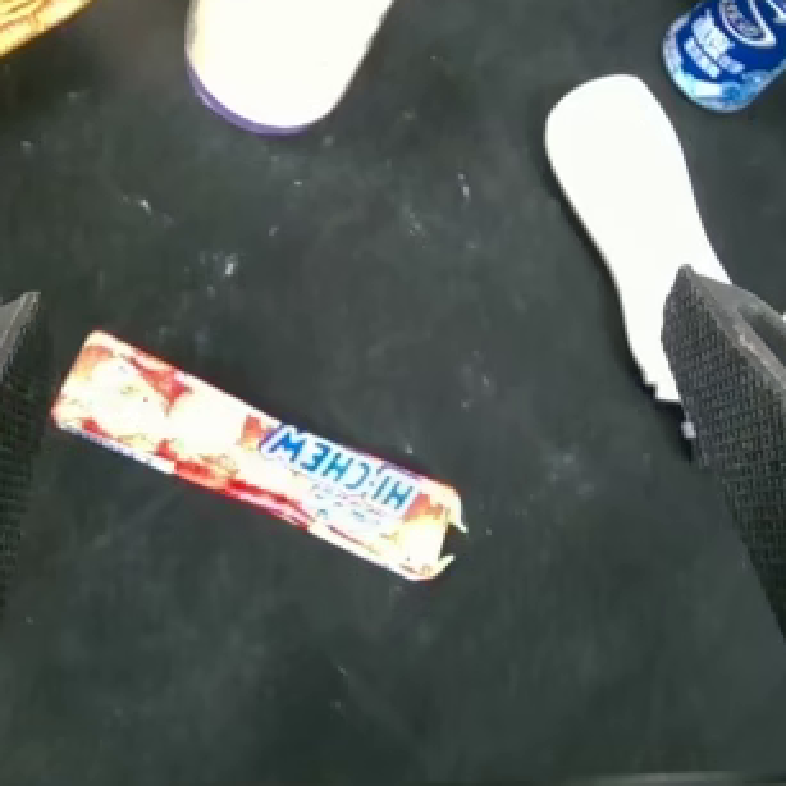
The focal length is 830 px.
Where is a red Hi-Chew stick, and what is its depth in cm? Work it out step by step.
Location: (254, 457)
Endpoints: (69, 374), (446, 542)
Apparent span = √((446 - 69)² + (542 - 374)²) = 413 px
True span ≈ 12.5 cm
Depth = focal length × true span / apparent span = 830 × 12.5 / 413 = 25.1 cm
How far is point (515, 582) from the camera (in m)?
0.273
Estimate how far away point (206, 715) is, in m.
0.238
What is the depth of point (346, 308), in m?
0.291
